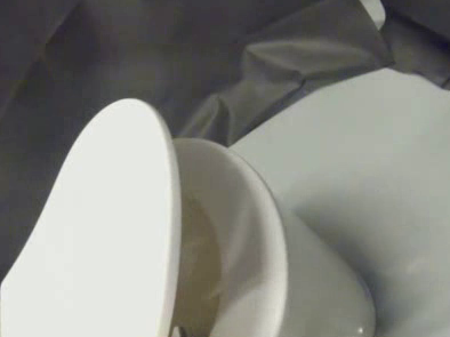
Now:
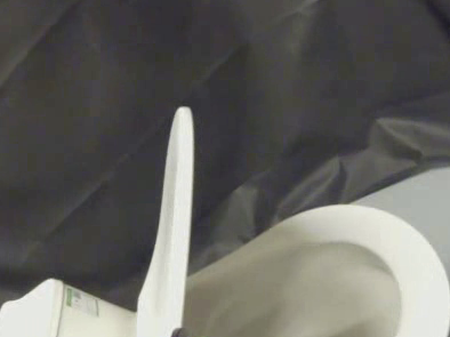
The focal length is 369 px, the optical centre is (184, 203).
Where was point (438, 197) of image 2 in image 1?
[329, 117]
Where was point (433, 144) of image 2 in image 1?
[313, 61]
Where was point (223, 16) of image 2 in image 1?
out of view
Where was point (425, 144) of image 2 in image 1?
[303, 62]
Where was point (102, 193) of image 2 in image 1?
out of view
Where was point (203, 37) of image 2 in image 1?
[30, 3]
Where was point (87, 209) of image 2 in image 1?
out of view
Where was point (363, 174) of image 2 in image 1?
[246, 106]
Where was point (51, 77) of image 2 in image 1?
out of view
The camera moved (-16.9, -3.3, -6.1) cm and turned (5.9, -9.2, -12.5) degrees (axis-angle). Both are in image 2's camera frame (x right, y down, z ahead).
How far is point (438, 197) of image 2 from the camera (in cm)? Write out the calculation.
Same point in image 1: (329, 117)
Lens distortion: too large to triangulate
Depth by eye ≈ 73.2 cm
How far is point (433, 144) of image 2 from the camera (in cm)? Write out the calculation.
Same point in image 1: (313, 61)
Lens distortion: too large to triangulate
Depth by eye ≈ 77.4 cm
